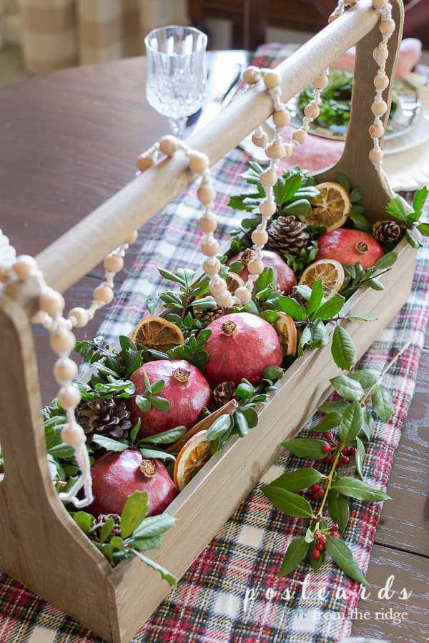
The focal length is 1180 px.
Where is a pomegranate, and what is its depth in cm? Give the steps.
Location: (128, 481)
Edge pixels: (92, 481), (173, 483)
Size in the image = √((173 − 92)² + (483 − 481)²) = 81 px
Actual size ≈ 7.4 cm
Depth = focal length × actual size / size in the image = 1180 × 7.4 / 81 = 107.8 cm
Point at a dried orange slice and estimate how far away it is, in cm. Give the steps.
Location: (191, 459)
Edge pixels: (176, 486), (206, 431)
Size in the image = √((206 − 176)² + (486 − 431)²) = 63 px
Actual size ≈ 5.9 cm
Depth = focal length × actual size / size in the image = 1180 × 5.9 / 63 = 110.5 cm
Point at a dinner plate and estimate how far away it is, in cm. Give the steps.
Location: (393, 124)
Edge pixels: (292, 121), (419, 107)
Size in the image = √((419 − 292)² + (121 − 107)²) = 128 px
Actual size ≈ 17.5 cm
Depth = focal length × actual size / size in the image = 1180 × 17.5 / 128 = 161.3 cm
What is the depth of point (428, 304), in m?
1.41
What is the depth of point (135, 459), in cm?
109.1
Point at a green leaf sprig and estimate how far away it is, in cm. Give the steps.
Location: (330, 483)
Edge pixels: (289, 573), (407, 344)
Size in the image = √((407 − 289)² + (573 − 344)²) = 258 px
Actual size ≈ 26.2 cm
Depth = focal length × actual size / size in the image = 1180 × 26.2 / 258 = 119.8 cm
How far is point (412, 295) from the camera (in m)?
1.43
